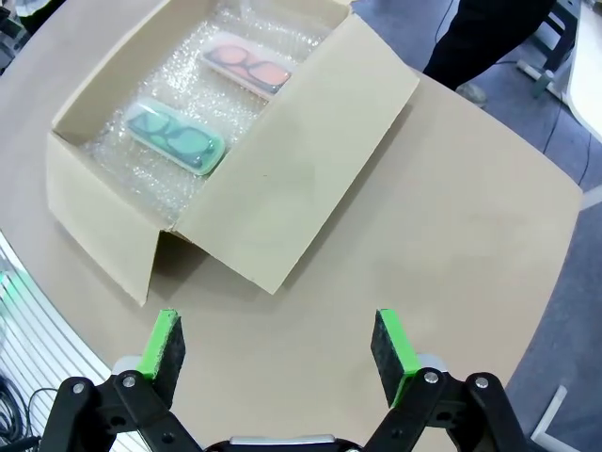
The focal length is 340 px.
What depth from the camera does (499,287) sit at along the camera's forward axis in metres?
0.384

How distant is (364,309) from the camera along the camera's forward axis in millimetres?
390

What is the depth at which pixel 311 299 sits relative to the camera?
1.296 feet

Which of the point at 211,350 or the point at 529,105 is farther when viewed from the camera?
the point at 529,105

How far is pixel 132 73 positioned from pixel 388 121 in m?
0.375

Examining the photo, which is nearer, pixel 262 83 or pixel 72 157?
pixel 72 157

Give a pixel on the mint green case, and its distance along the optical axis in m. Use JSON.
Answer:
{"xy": [176, 137], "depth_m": 0.418}

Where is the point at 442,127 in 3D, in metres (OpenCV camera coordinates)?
(0.196, -0.146, 0.432)

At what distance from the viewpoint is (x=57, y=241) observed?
0.432 meters

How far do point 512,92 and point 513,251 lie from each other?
1.484 metres

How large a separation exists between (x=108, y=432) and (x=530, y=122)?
1866 mm

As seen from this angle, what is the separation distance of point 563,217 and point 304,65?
16.56 inches

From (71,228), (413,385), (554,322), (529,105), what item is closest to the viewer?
(413,385)

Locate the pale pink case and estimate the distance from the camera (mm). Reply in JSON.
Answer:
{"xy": [249, 64], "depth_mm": 435}

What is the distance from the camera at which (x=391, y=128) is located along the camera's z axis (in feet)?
1.424

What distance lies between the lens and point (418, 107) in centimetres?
43.9

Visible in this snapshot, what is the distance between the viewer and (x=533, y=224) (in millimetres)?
397

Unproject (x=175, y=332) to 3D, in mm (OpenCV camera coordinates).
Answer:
(-49, 39, 123)

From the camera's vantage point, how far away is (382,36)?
1487mm
